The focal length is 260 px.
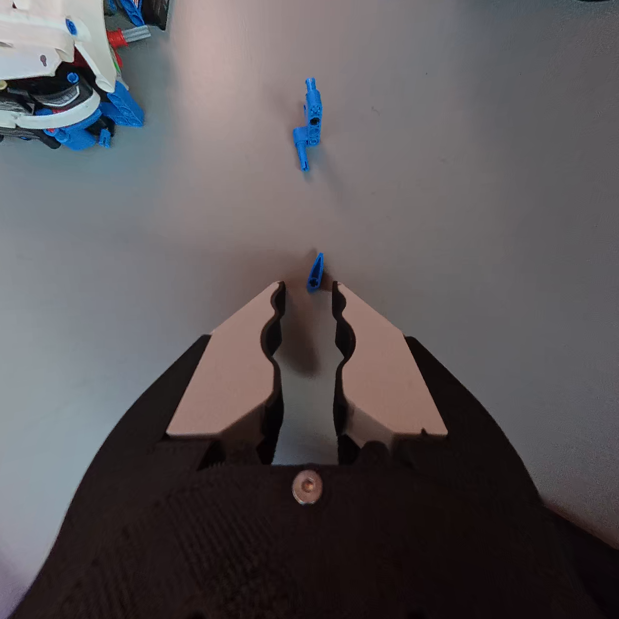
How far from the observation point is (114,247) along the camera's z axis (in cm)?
15.5

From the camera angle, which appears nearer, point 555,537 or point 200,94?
point 555,537

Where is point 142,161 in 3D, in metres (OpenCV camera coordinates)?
(-0.102, -0.090, 0.158)

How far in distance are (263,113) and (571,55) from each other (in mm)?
202

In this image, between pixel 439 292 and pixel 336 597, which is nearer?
pixel 336 597

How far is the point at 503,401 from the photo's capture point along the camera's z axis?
0.15 meters

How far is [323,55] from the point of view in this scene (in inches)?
6.49

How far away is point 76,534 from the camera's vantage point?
0.154ft

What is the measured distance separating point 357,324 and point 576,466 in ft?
0.56

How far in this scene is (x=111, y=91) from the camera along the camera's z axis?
13.5cm

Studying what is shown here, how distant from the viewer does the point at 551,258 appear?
16.0 centimetres

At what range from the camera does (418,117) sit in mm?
164

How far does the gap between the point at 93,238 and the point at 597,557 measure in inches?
13.27

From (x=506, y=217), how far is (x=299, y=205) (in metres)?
0.13

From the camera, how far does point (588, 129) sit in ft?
0.54

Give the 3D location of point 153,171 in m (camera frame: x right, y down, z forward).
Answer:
(-0.095, -0.084, 0.158)

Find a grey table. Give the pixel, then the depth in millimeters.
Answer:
(468,201), 161 millimeters
